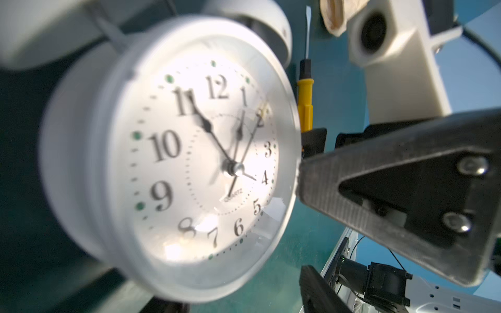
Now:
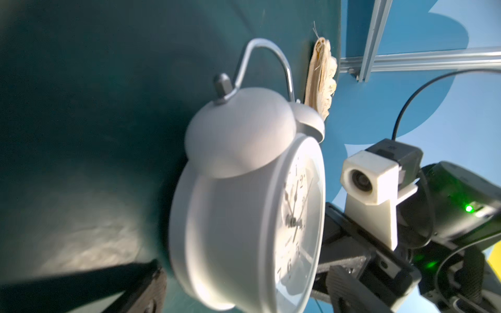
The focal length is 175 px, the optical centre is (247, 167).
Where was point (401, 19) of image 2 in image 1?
out of view
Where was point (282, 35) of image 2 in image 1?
out of view
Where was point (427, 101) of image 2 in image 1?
out of view
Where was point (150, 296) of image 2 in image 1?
moved
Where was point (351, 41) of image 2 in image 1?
out of view
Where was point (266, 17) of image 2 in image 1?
out of view
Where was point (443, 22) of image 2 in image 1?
out of view
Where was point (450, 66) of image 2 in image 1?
out of view
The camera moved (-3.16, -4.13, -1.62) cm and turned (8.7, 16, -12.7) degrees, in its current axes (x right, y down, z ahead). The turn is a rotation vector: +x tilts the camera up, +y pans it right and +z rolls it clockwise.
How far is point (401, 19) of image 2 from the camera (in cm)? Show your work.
Match in image 1: out of view, so can't triangulate
Estimated depth ~ 39.6 cm
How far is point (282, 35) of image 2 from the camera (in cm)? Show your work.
Match in image 1: out of view, so can't triangulate
Estimated depth ~ 16.2 cm
